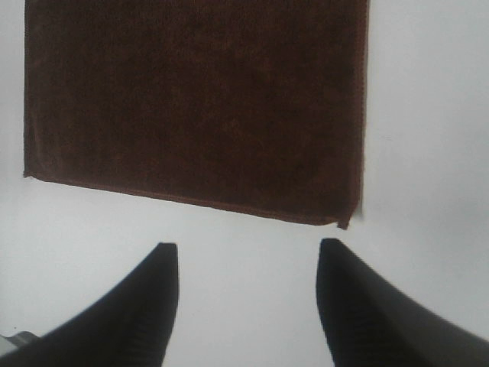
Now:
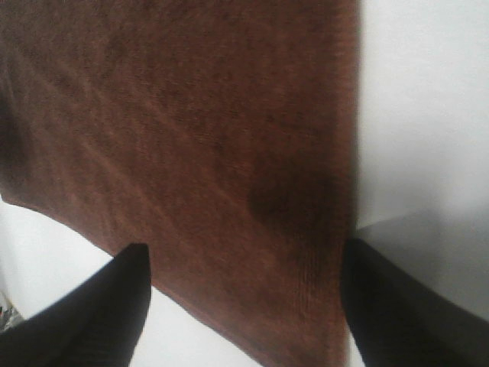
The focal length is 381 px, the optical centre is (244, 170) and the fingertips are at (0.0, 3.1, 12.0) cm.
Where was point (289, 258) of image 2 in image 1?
[322, 132]
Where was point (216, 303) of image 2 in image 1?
[259, 194]
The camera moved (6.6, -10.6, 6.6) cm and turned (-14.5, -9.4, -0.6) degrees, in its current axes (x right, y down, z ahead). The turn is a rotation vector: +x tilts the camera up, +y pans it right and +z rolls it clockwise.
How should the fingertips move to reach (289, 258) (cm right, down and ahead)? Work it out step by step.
In image 1: (322, 132)
Lens distortion: small
Without the rotation = (322, 132) rotated by (14.5, 9.4, 0.6) degrees = (399, 26)
Disparity in y = 26 - 258 = -232 px
Pixels from centre = 26 - 170 = -144 px
Depth = (focal length * move down - pixels from centre * move ahead) / disparity = (381 * (-10.6) - (-144) * 6.6) / (-232) = (-4038.6 - (-950.4)) / (-232) = -3088.2 / (-232) = 13.3 cm
Right of the camera = (x - centre x) * depth / focal length = (289 - 244) * 13.3 / 381 = 1.6 cm
Down from the camera = (y - centre y) * depth / focal length = (258 - 170) * 13.3 / 381 = 3.1 cm
From the fingertips = (right, down, depth) - fingertips = (1.6, 3.1, 13.3) - (0.0, 3.1, 12.0) = (1.6, 0.0, 1.3) cm
Between the fingers? maybe
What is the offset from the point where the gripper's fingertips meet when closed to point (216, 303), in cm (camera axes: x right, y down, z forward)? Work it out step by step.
In image 1: (259, 194)
Lens distortion: small
Without the rotation = (259, 194) rotated by (14.5, 9.4, 0.6) degrees = (324, 96)
Disparity in y = 96 - 303 = -207 px
Pixels from centre = 96 - 170 = -74 px
Depth = (focal length * move down - pixels from centre * move ahead) / disparity = (381 * (-10.6) - (-74) * 6.6) / (-207) = (-4038.6 - (-488.4)) / (-207) = -3550.2 / (-207) = 17.2 cm
Right of the camera = (x - centre x) * depth / focal length = (216 - 244) * 17.2 / 381 = -1.3 cm
Down from the camera = (y - centre y) * depth / focal length = (303 - 170) * 17.2 / 381 = 6.0 cm
From the fingertips = (right, down, depth) - fingertips = (-1.3, 6.0, 17.2) - (0.0, 3.1, 12.0) = (-1.3, 2.9, 5.2) cm
Between the fingers? no
